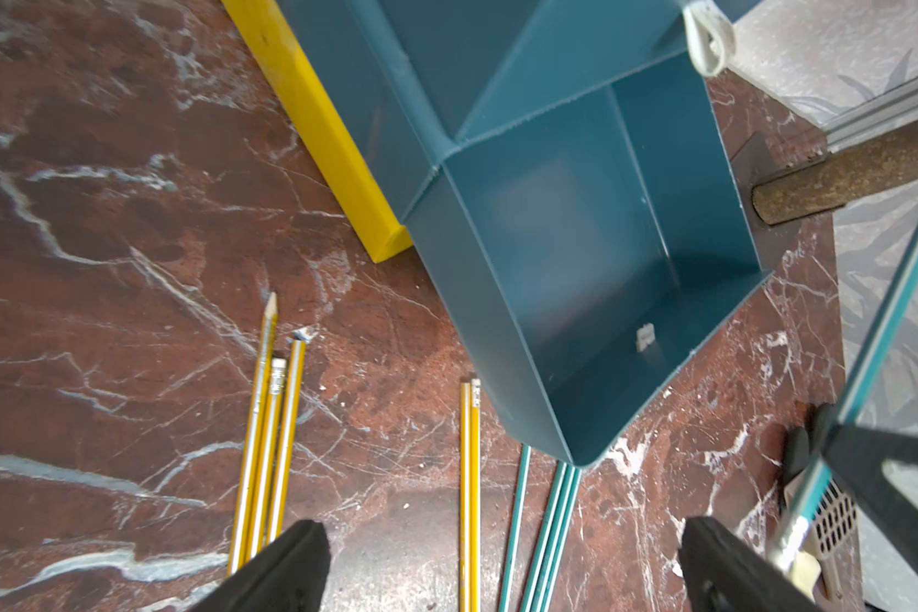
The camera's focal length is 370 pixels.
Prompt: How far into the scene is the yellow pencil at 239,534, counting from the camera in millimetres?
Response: Maybe 202 millimetres.

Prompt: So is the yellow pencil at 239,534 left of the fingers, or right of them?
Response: Left for the yellow pencil at 239,534.

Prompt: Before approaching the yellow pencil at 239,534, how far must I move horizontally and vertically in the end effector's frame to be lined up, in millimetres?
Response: It's 144 millimetres left and 97 millimetres down in the gripper's frame.

